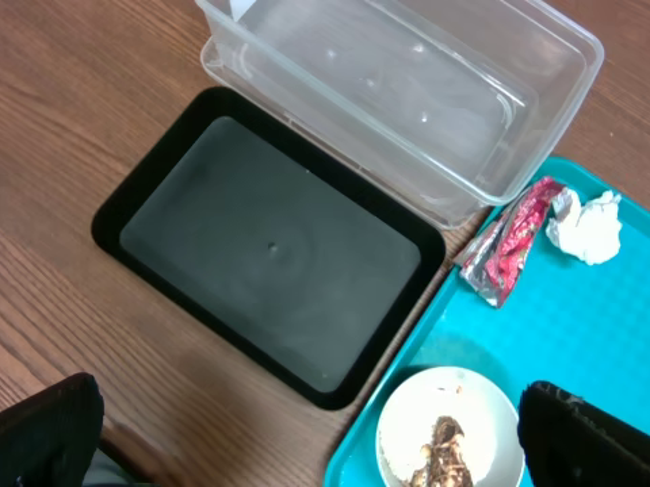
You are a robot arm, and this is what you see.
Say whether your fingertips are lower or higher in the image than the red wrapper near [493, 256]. lower
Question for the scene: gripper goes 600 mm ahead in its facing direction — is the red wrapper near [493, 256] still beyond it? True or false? false
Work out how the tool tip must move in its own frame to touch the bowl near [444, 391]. right by 116 mm, down by 213 mm, forward by 218 mm
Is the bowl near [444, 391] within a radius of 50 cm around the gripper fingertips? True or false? true
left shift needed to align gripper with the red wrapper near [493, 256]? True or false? false
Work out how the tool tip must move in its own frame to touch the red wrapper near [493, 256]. right by 166 mm, down by 115 mm, forward by 287 mm
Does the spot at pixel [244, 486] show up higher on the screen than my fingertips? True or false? false
